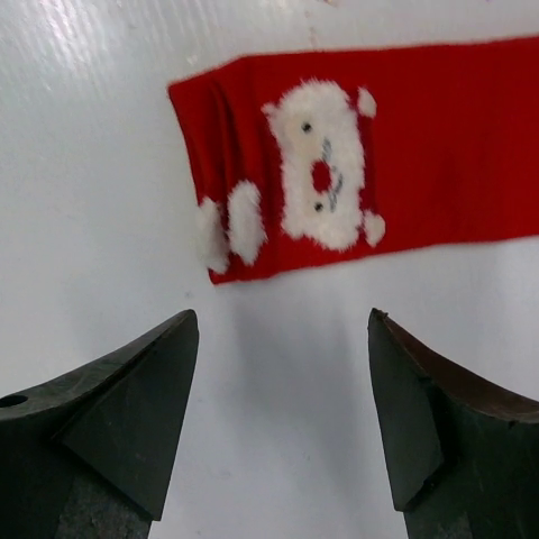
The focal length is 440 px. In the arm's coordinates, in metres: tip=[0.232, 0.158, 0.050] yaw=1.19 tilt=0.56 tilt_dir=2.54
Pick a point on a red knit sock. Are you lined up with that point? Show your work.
Red knit sock: pixel (330, 157)
Going straight down, the gripper lands at: (271, 277)
Error right in the picture ≈ 0.022 m
Error up in the picture ≈ 0.051 m
Picture right, in the arm's axes = (cos(yaw), sin(yaw)) = (cos(1.19), sin(1.19)) = (0.372, 0.928)
Picture up, in the arm's axes = (-sin(yaw), cos(yaw)) = (-0.928, 0.372)
Move = error right × picture right + error up × picture up = 0.022 × (0.372, 0.928) + 0.051 × (-0.928, 0.372) = (-0.039, 0.039) m
Target = tip + move = (0.232, 0.158) + (-0.039, 0.039) = (0.193, 0.197) m
Length of the move = √((-0.039)² + 0.039²) = 0.055 m
Lined up (within 0.02 m)? 0.055 ≥ 0.02, so no
